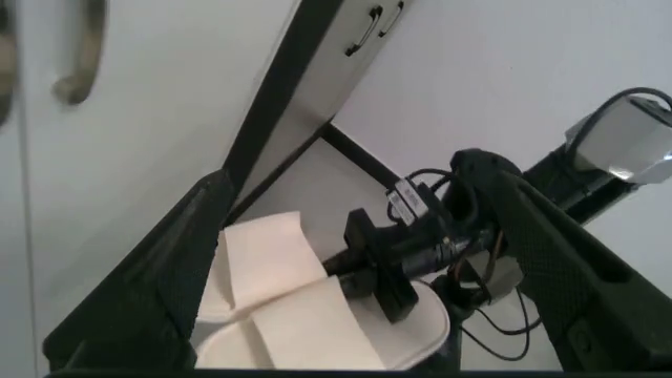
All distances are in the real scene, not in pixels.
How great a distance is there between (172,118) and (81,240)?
0.118 m

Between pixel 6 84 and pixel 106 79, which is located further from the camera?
pixel 106 79

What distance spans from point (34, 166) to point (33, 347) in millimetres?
164

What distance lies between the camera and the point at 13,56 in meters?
0.148

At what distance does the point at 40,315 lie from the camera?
243 mm

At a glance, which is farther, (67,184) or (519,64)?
(519,64)

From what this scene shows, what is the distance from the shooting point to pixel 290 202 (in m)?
1.070

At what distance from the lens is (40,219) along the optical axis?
0.202 metres

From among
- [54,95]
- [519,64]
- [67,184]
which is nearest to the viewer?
[54,95]

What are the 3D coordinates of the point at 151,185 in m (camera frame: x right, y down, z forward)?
(-0.166, -0.006, 0.307)

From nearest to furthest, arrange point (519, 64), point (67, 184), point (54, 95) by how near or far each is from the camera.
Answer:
point (54, 95)
point (67, 184)
point (519, 64)

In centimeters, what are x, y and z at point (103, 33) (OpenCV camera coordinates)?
(-12.7, -8.7, 18.5)

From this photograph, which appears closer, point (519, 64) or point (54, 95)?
point (54, 95)

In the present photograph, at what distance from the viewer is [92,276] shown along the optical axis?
0.935 feet

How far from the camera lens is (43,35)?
0.157 m

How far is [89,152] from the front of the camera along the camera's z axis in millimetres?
217

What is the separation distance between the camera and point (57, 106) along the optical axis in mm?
179

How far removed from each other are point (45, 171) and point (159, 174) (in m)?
0.119

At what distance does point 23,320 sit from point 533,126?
1123 millimetres

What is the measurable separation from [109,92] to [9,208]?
8.4 centimetres

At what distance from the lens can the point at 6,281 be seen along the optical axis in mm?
200

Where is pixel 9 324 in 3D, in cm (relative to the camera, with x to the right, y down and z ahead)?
(-21.2, 8.7, 21.9)

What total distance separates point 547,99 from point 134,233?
1031 millimetres
